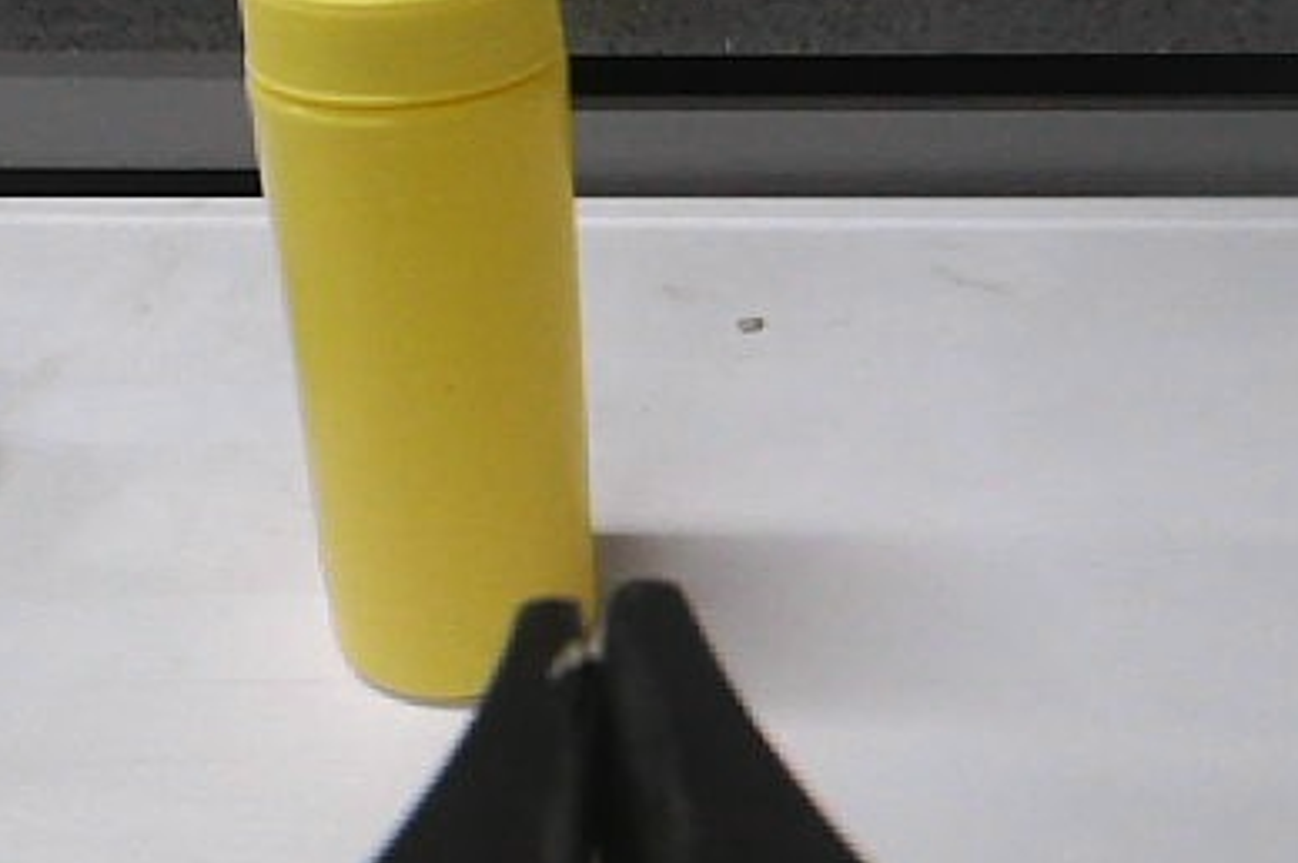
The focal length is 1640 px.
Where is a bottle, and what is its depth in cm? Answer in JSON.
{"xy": [403, 35], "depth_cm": 30.0}
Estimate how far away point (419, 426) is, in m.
0.339
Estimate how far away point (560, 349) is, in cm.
35.5
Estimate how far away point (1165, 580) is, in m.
0.400
